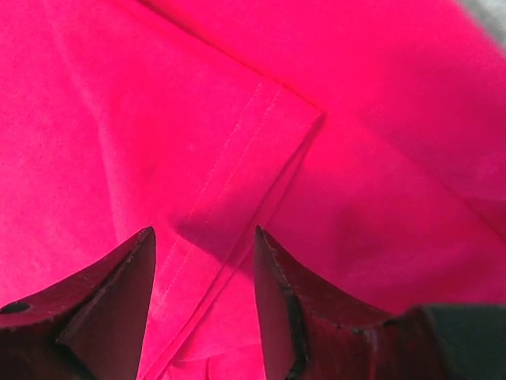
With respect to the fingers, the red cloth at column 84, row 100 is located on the left.
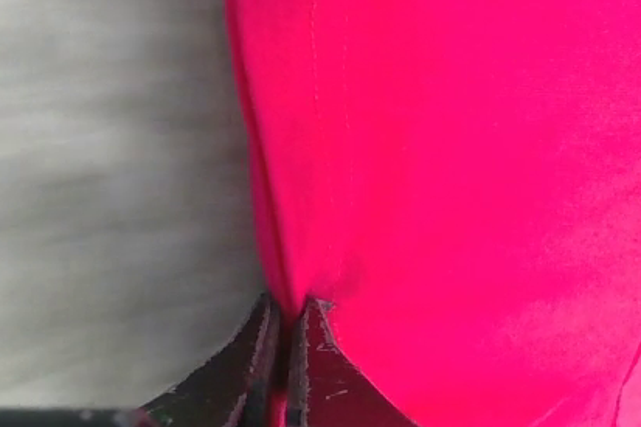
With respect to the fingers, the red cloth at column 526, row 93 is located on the right.
